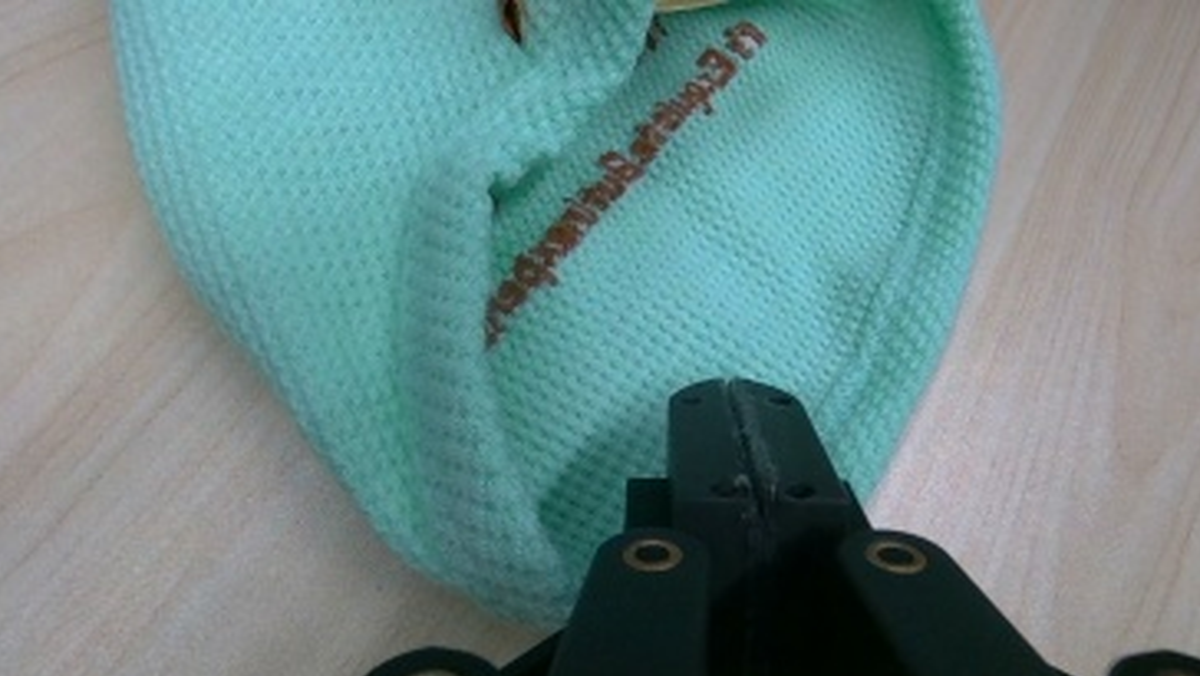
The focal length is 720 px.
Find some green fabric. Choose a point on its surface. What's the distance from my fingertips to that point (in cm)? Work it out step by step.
Where the fingertips would meet: at (727, 443), depth ~ 11.4 cm
Green fabric: at (370, 146), depth ~ 9.8 cm
Forward = object depth - fingertip depth = 9.8 - 11.4 = -1.6 cm
Right of the fingertips ~ -5.0 cm
Down from the fingertips ~ -4.2 cm
Distance = sqrt(forward**2 + right**2 + down**2) = sqrt((-1.6)**2 + (-5.0)**2 + (-4.2)**2) = 6.7 cm
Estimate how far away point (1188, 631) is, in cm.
12.2
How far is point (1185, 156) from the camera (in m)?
0.16
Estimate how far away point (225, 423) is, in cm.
10.4
